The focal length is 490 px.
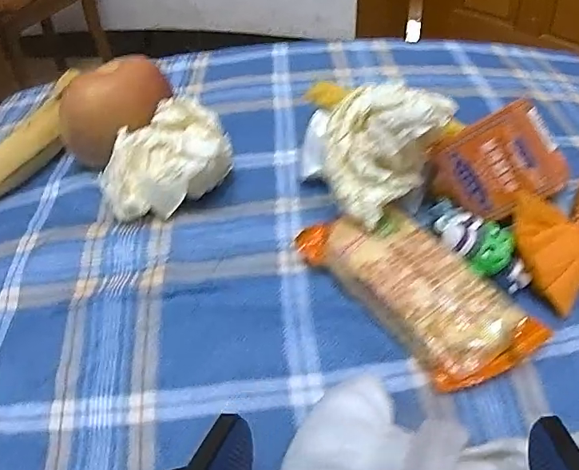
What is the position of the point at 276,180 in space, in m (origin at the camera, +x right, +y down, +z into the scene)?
(-0.008, -0.030, 0.273)

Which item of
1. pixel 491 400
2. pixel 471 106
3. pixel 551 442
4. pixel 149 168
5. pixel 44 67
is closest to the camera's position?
pixel 551 442

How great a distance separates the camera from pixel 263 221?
0.25 meters

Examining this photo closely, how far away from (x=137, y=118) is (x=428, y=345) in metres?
0.20

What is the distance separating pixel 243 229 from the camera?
0.24 m

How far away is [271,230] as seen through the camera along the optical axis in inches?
9.59

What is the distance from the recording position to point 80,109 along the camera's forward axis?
0.838ft

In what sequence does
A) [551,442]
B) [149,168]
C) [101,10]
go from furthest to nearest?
1. [101,10]
2. [149,168]
3. [551,442]

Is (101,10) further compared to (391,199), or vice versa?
(101,10)

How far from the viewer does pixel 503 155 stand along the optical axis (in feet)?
0.65

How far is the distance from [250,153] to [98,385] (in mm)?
162

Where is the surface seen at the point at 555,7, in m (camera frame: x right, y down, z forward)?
(0.793, -0.762, 1.284)

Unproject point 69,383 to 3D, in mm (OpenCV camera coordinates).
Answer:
(-97, 59, 190)

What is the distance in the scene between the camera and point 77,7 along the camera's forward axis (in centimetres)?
170.4

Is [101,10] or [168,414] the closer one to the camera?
[168,414]

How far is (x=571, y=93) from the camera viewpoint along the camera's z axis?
34.7 cm

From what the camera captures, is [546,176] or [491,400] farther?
[546,176]

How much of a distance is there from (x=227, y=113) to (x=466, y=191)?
0.596 ft

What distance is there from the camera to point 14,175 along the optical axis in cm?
28.6

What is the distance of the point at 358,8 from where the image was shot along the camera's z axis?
134.0 centimetres

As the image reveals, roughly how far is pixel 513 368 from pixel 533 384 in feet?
0.04

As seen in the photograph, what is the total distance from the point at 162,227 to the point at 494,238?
162mm

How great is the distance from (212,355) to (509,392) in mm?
119
